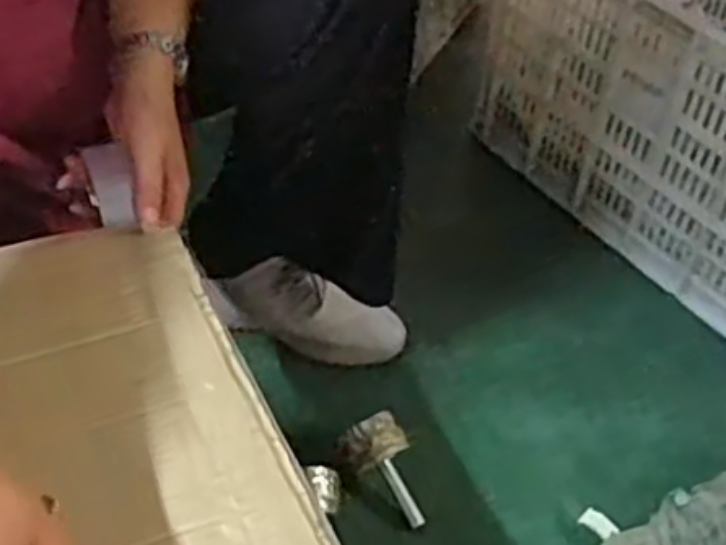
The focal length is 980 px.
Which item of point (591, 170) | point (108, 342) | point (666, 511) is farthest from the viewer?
point (591, 170)

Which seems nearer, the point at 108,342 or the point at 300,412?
the point at 108,342

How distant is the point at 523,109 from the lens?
1.224 meters

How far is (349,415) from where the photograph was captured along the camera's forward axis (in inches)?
38.31

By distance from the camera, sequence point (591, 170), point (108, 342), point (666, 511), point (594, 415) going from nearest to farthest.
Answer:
point (108, 342) → point (666, 511) → point (594, 415) → point (591, 170)

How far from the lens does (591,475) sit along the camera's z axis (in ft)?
3.075

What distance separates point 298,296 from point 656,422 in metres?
0.391

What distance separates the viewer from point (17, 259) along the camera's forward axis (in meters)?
0.688

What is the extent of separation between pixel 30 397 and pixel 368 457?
13.92 inches

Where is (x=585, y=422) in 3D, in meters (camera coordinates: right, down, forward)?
(0.228, 0.154, 0.992)

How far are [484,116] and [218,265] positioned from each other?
485mm

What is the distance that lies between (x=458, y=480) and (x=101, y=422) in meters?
0.419

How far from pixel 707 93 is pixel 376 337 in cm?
41.3

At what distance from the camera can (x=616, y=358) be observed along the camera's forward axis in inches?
41.99

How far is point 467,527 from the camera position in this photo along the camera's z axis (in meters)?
0.897

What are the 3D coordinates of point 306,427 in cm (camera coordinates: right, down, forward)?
(-5.6, 15.4, 96.4)

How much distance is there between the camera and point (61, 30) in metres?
0.760

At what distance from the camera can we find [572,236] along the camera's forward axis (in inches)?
46.99

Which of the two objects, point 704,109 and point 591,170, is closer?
point 704,109

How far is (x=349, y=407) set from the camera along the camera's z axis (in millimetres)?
979

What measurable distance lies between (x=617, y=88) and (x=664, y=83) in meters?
0.070

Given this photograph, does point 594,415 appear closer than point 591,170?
Yes

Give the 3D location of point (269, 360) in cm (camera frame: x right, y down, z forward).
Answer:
(-9.6, 9.1, 99.6)
